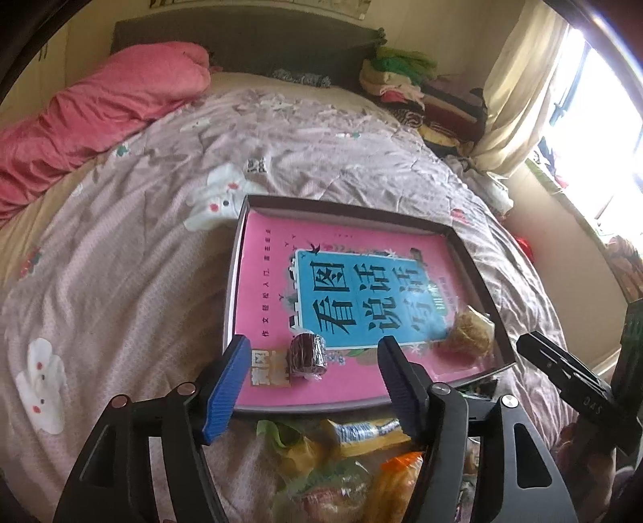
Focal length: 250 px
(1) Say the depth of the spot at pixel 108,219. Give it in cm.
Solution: 22.6 cm.
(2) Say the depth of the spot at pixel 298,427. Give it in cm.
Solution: 14.8 cm.
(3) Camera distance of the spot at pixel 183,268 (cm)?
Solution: 21.3 cm.
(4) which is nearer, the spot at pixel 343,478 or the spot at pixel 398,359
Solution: The spot at pixel 398,359.
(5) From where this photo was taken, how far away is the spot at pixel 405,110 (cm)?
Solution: 123.4 cm.
